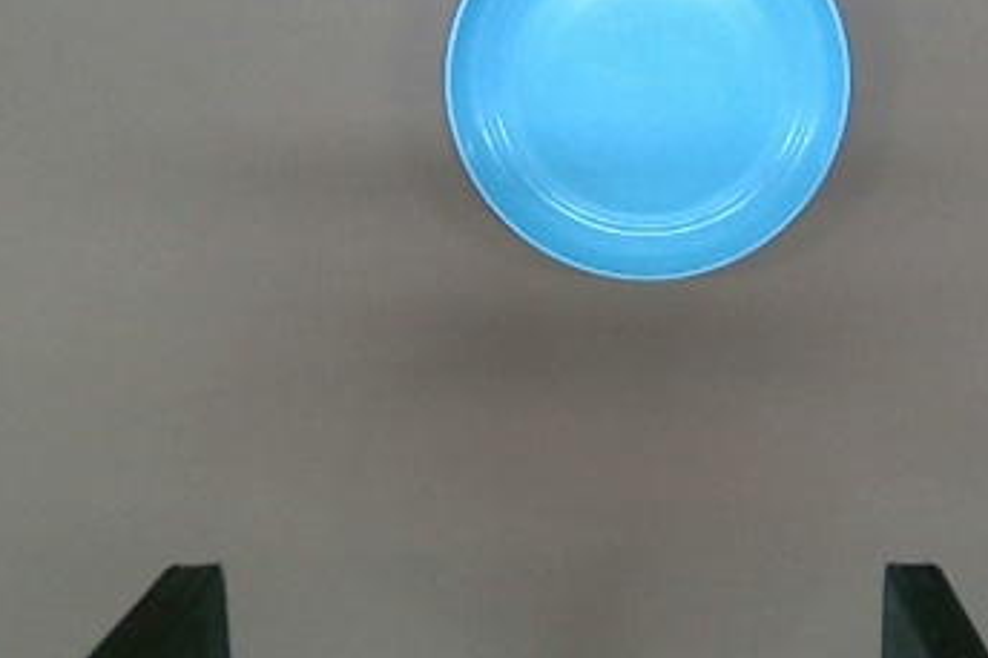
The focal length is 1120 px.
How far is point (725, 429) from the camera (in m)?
0.609
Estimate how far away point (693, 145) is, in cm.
56.8
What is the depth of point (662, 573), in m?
0.629
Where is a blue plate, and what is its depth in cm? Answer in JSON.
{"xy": [650, 56], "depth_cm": 55.8}
